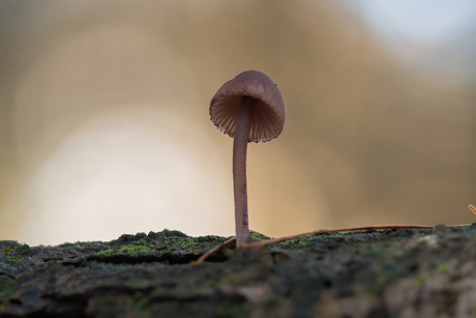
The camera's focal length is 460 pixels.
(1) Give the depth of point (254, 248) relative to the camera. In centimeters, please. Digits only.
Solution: 11.1
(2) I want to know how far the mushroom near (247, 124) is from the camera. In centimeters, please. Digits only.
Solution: 16.2
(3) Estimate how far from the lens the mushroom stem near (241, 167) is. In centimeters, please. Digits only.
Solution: 15.6
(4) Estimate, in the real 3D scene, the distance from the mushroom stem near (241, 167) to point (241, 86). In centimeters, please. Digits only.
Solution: 2.7
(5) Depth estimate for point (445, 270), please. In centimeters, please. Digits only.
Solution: 8.8
